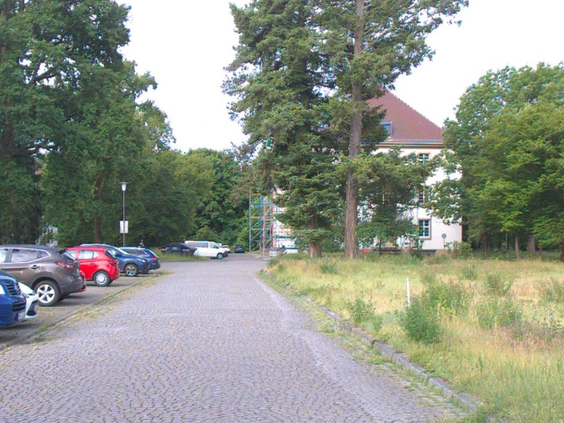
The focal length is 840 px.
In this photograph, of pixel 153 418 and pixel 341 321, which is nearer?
pixel 153 418

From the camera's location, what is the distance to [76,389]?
29.5 feet

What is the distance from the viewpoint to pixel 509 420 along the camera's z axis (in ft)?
23.7

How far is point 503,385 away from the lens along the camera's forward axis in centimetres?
821

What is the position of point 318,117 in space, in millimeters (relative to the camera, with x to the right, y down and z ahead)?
(2375, -5851, 54879)

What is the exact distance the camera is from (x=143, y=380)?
9.61m

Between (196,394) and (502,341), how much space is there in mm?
4846

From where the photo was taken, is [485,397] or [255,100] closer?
[485,397]

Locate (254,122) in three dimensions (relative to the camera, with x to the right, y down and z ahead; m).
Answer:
(-1.87, -5.74, 57.11)

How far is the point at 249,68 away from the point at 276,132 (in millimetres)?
7873

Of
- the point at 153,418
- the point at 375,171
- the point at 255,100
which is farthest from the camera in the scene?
the point at 255,100

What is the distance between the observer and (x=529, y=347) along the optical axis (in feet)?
36.4

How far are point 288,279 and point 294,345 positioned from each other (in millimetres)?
21584

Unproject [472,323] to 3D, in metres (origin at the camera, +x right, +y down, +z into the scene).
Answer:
(3.20, 1.79, 14.03)

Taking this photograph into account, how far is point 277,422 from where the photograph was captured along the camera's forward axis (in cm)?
731

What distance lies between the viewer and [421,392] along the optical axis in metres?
9.20

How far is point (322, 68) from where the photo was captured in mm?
58443

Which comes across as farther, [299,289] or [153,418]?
[299,289]

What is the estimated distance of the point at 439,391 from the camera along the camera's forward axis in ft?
30.4

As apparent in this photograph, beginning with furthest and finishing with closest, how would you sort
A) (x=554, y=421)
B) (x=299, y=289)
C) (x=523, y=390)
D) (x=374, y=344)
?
(x=299, y=289)
(x=374, y=344)
(x=523, y=390)
(x=554, y=421)

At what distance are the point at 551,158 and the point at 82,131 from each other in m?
34.1

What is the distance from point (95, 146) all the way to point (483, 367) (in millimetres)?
58453

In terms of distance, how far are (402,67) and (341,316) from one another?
1638 inches
